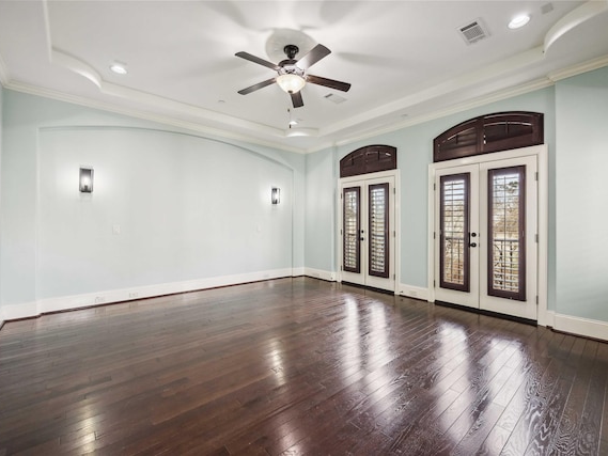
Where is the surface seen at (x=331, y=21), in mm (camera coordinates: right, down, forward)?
(288, -2110, 2958)

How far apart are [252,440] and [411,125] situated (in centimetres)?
530

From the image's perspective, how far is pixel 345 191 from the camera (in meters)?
6.58

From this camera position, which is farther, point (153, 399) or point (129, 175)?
point (129, 175)

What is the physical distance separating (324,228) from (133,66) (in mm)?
4716

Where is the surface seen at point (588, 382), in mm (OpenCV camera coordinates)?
(2461, 1340, 2463)

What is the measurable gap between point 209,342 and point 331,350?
141 cm

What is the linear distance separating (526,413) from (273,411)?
183 cm

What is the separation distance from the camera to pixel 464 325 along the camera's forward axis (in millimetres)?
3909

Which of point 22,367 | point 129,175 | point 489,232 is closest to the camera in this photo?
point 22,367

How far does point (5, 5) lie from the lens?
2574 mm

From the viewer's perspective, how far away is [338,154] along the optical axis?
683 cm

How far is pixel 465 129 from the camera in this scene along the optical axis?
15.2ft

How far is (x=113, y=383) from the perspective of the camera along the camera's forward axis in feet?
8.19

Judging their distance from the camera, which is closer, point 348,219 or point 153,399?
point 153,399

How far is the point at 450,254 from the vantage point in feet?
15.7

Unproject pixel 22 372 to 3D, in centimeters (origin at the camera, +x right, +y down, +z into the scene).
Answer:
(-257, 132, 270)

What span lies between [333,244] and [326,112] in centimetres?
293

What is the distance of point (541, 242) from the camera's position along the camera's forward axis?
12.5 feet

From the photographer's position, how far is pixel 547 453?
1.70 m

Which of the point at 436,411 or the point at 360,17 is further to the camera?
the point at 360,17

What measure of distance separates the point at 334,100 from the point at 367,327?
362 cm

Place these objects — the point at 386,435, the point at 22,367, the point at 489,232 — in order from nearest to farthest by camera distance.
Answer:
the point at 386,435, the point at 22,367, the point at 489,232
